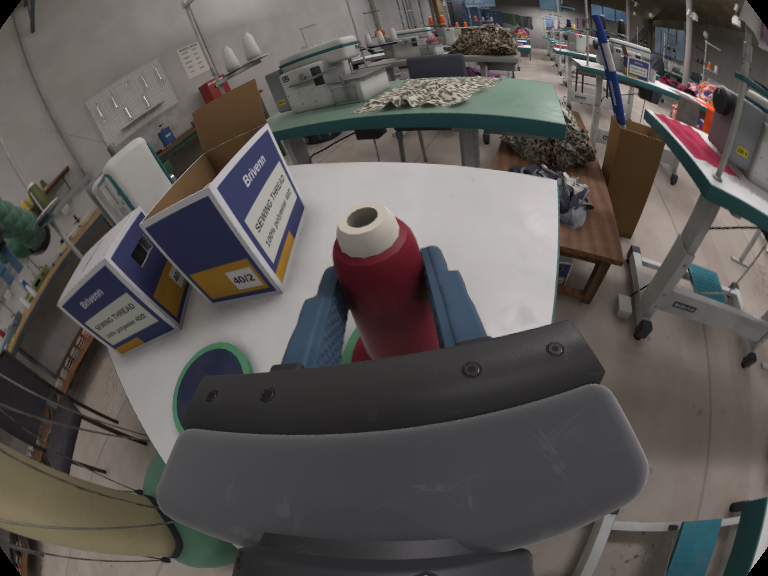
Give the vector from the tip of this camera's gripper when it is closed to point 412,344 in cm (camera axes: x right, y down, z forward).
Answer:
(1.6, 4.1, 0.3)

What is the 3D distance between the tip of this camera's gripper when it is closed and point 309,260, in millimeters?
203

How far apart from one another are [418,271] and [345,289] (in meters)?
0.036

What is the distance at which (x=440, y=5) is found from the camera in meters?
5.930

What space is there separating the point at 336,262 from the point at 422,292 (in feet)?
0.147

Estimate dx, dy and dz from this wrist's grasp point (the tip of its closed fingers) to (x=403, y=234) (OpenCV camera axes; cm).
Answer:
(0.8, -1.4, -3.3)

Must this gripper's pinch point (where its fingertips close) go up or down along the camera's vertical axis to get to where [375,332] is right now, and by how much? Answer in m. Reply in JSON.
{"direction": "down", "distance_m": 0.032}

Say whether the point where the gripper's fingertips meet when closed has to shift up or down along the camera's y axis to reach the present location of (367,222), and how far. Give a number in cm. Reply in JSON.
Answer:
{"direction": "up", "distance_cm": 2.2}

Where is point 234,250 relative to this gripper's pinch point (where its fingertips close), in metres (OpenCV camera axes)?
(-0.150, -0.029, 0.099)

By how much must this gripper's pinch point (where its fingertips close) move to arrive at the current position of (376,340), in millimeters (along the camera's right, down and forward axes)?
(-4, 38, 1)

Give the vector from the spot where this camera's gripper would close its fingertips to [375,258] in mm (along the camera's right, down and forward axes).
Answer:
(-4, -3, -38)

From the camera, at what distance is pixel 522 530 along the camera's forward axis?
0.027 m

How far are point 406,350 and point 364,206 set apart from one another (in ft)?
0.277

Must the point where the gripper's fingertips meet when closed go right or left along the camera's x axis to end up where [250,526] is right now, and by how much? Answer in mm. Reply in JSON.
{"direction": "left", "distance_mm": 25}

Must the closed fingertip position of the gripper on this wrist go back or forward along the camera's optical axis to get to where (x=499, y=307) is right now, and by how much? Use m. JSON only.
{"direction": "forward", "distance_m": 0.082}

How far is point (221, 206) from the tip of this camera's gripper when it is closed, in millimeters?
167

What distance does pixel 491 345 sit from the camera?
0.203 feet

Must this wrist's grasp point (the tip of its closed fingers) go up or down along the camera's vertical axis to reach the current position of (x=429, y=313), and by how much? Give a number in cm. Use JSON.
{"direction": "down", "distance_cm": 2.3}

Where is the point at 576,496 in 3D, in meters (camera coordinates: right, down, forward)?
(0.031, 0.033, 0.028)

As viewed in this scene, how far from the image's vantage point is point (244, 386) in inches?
2.67
